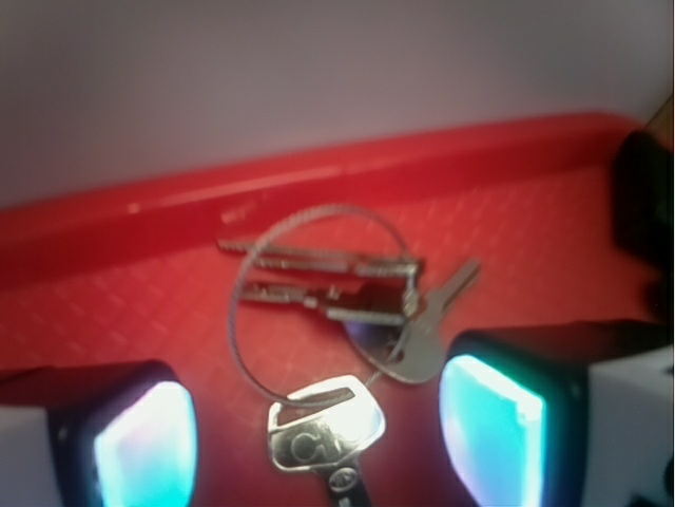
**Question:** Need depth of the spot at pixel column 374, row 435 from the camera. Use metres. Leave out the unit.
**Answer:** 0.096

